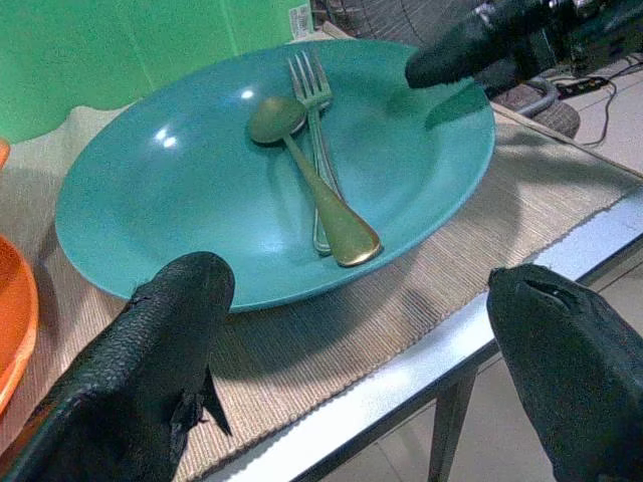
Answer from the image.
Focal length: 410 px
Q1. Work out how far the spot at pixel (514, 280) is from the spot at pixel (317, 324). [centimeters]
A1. approx 10.3 centimeters

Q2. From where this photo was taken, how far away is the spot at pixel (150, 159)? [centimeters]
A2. About 24.6 centimeters.

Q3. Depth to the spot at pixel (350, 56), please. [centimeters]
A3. Its depth is about 26.6 centimeters.

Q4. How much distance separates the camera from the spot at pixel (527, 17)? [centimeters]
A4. About 17.3 centimeters from the camera.

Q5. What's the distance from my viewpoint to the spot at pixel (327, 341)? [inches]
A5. Close to 6.8 inches.

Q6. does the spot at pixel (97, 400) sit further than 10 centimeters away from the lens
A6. No

